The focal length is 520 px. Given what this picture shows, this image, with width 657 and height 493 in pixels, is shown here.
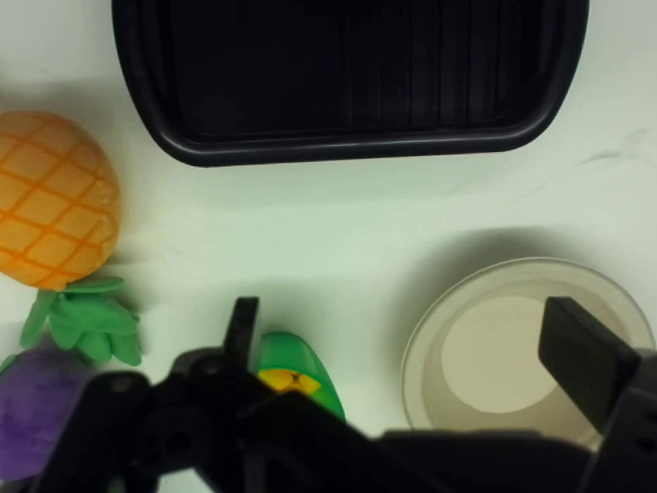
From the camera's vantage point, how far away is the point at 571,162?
337mm

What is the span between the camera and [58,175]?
0.262 m

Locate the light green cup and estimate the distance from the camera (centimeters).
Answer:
[297,352], 31.4 centimeters

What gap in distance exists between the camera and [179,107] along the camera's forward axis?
31.3 cm

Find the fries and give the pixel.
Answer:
[278, 379]

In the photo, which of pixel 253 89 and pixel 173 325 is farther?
pixel 173 325

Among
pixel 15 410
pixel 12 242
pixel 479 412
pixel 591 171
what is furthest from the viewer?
pixel 479 412

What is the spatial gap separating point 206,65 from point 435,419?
0.879 ft

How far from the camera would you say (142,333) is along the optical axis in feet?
1.147

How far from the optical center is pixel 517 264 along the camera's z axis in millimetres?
317

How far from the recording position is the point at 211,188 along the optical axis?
32.8cm

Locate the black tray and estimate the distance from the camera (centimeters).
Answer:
[351, 152], 30.5 centimeters

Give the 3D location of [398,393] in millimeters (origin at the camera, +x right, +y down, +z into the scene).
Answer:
(49, 104, 373)

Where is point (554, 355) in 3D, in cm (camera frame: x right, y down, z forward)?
(6.5, 3.2, 15.6)

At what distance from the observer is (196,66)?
0.309 m

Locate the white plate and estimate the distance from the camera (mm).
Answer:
[492,355], 369 mm

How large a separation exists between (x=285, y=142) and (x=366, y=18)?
3.45 inches

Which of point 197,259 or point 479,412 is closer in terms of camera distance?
point 197,259

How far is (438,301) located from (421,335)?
0.023 metres

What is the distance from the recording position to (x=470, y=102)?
1.064ft

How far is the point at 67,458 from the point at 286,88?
0.266 metres
